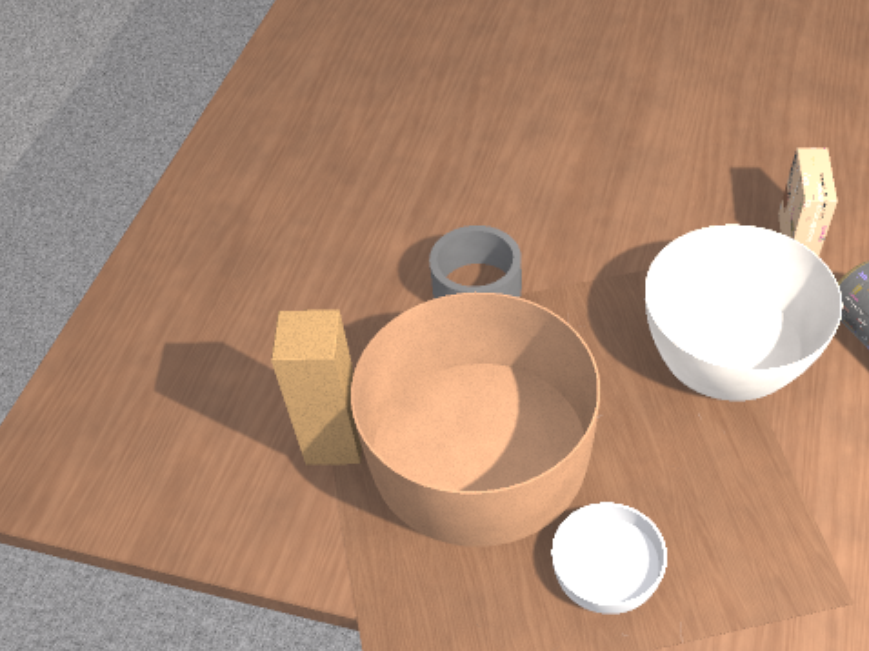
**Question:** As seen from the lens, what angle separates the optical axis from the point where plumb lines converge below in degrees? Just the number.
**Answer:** 40

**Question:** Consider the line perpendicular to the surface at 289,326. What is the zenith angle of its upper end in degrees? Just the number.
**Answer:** 0

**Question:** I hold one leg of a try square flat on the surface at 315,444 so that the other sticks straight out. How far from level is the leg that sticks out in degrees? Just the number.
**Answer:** 0

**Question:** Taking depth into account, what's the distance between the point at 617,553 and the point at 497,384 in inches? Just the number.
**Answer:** 8

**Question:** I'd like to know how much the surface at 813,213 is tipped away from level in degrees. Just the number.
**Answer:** 90

